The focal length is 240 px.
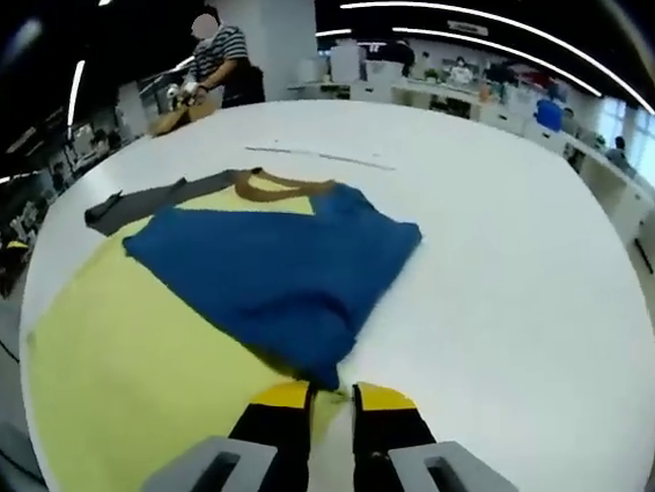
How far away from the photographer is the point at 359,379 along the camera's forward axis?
0.120m

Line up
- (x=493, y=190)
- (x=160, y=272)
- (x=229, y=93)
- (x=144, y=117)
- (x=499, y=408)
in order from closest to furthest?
(x=499, y=408)
(x=160, y=272)
(x=493, y=190)
(x=229, y=93)
(x=144, y=117)

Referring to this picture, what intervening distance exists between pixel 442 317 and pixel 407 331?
0.091ft

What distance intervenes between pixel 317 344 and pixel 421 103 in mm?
4443

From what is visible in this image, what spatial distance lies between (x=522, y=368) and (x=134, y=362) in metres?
0.271

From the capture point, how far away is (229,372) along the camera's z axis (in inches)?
4.87

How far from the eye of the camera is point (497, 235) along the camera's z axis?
205mm

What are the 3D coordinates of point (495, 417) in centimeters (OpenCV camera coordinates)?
(9.7, 9.4, 8.9)

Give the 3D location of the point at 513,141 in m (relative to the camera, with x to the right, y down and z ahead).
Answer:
(0.507, -0.302, 0.489)

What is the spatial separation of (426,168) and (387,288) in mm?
230

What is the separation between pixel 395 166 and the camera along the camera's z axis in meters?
0.323

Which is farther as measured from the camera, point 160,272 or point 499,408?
point 160,272

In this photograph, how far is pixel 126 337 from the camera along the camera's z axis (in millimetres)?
139

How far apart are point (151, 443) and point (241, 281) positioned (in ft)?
0.439

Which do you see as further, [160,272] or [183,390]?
[160,272]

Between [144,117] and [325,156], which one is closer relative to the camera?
[325,156]

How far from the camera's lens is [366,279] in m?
0.163

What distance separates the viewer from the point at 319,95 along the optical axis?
2.722 m

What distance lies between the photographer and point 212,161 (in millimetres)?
408

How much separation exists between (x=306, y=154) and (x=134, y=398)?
1.245ft

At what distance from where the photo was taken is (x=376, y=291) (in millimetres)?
159

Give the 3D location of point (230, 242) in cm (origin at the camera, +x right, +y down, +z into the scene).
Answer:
(-8.5, -0.4, 20.4)

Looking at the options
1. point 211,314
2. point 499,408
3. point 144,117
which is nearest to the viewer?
point 499,408
